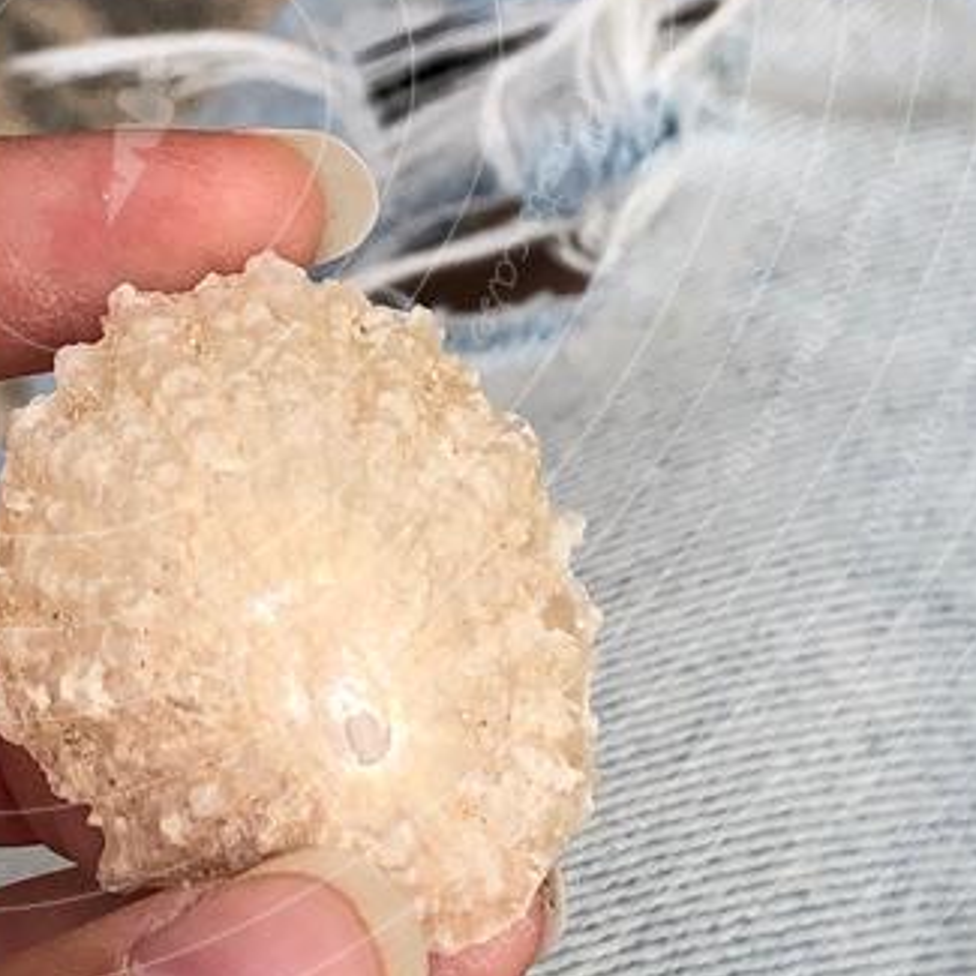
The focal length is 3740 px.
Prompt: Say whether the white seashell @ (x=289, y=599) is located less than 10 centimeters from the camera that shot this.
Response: no

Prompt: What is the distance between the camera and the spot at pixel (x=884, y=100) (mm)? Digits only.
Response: 253

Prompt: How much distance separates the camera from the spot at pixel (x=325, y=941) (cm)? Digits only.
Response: 18.5

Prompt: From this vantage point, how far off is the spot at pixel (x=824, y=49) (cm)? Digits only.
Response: 25.8

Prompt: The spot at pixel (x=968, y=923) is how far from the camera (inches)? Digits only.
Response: 9.0

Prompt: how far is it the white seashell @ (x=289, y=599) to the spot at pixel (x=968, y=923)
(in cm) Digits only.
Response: 6.3

